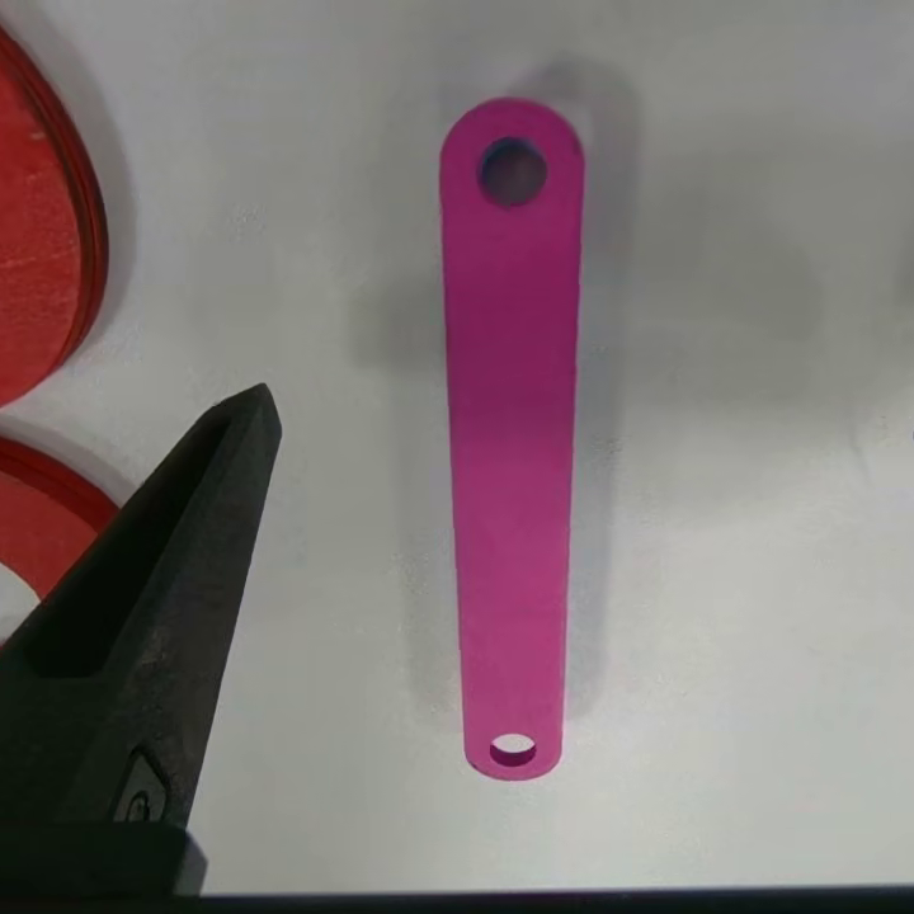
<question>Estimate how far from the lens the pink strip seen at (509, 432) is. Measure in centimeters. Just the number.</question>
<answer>13.1</answer>
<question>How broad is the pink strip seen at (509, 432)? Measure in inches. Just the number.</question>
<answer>0.8</answer>
